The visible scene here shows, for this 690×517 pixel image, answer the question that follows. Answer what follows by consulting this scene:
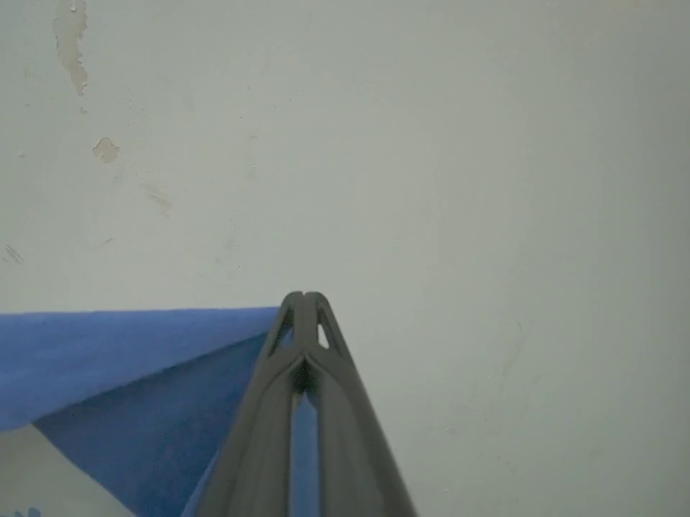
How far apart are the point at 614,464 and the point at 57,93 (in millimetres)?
544

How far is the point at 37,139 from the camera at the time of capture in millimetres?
221

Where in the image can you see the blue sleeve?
(30, 358)

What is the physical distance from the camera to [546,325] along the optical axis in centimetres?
30.9

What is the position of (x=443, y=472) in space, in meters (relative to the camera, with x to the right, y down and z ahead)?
(0.079, 0.175, 0.296)

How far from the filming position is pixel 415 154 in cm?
27.3

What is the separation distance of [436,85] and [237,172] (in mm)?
184

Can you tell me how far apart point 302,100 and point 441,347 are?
0.215m

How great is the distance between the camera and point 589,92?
0.346 meters

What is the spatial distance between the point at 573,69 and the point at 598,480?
379mm

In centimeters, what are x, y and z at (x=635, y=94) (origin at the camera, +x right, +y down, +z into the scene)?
(27.6, -15.6, 35.3)

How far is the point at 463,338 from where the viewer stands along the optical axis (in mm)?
292

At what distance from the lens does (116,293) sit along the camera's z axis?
230mm

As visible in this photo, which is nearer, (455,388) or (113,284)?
(113,284)

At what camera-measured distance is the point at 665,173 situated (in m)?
0.361

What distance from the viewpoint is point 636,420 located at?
33.7cm

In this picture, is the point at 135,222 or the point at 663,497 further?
the point at 663,497

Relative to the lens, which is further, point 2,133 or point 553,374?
point 553,374
